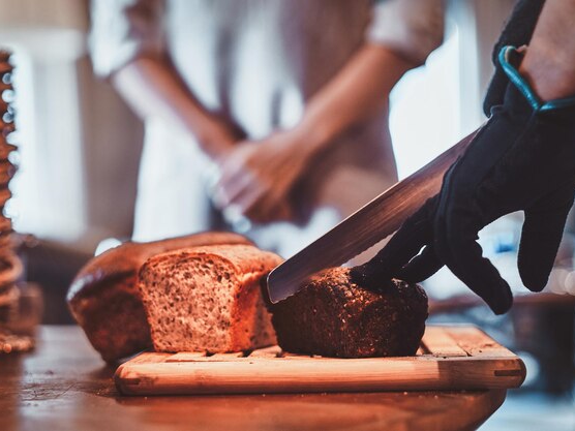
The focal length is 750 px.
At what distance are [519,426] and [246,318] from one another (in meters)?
3.20

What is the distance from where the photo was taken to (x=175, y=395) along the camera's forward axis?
2.78 ft

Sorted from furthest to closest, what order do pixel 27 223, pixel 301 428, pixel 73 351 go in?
1. pixel 27 223
2. pixel 73 351
3. pixel 301 428

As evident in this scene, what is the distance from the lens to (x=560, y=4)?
0.75 meters

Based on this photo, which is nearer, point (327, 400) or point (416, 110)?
point (327, 400)

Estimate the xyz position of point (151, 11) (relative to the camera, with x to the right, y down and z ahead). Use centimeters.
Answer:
(-44, -65, 242)

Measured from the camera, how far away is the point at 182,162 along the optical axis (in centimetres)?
239

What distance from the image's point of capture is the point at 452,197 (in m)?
0.80

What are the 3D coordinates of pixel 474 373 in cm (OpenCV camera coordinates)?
(21, 17, 83)

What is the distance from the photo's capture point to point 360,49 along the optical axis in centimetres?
227

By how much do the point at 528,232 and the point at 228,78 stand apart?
5.64 ft

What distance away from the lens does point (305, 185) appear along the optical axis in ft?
7.76

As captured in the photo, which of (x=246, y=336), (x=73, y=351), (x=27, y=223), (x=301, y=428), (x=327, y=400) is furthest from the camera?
(x=27, y=223)

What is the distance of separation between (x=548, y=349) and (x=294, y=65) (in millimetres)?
2893

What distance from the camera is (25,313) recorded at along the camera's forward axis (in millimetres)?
1372

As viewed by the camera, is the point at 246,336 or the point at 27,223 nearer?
the point at 246,336

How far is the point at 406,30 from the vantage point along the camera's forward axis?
2263 mm

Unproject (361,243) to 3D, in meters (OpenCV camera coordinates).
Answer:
(0.09, 0.03, 0.88)

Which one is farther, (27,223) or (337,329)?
(27,223)

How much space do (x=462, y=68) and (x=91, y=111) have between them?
1.94 metres

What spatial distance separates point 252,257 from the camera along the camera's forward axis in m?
1.03

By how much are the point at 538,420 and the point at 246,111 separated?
8.38 ft

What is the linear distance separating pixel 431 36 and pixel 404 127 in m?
0.64
